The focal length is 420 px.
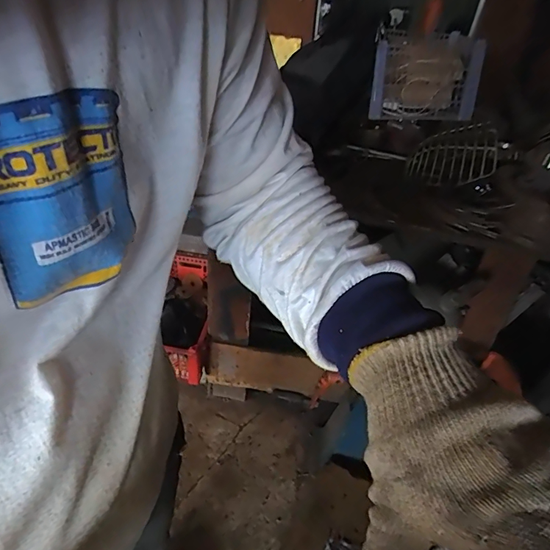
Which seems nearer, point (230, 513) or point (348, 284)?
point (348, 284)

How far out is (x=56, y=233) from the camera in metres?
0.18

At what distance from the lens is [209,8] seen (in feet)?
0.66

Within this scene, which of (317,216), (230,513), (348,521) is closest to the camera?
(317,216)

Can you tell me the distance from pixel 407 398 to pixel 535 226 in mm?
775

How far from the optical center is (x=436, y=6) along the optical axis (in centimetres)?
184.4

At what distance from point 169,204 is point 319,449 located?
1188 millimetres

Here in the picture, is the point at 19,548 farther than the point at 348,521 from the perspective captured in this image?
No

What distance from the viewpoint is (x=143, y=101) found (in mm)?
198

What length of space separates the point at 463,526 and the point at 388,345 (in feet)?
0.28

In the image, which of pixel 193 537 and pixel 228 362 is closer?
pixel 193 537

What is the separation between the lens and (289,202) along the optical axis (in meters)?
0.30

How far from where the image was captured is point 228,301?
117.5 centimetres

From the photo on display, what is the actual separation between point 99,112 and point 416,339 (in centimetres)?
18.8

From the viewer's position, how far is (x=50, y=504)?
0.723 feet

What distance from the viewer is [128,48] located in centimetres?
17.9

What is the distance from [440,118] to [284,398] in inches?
37.12

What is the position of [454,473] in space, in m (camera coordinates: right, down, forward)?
(0.081, 0.090, 0.191)

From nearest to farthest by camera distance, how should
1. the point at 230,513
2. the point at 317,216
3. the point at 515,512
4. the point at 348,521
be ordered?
the point at 515,512, the point at 317,216, the point at 348,521, the point at 230,513

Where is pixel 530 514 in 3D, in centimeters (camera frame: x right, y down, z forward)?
(10.5, 9.8, 17.3)

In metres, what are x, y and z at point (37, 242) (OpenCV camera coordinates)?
(-0.102, -0.014, 0.181)

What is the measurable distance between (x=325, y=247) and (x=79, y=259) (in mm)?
152

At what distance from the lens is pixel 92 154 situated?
7.27 inches
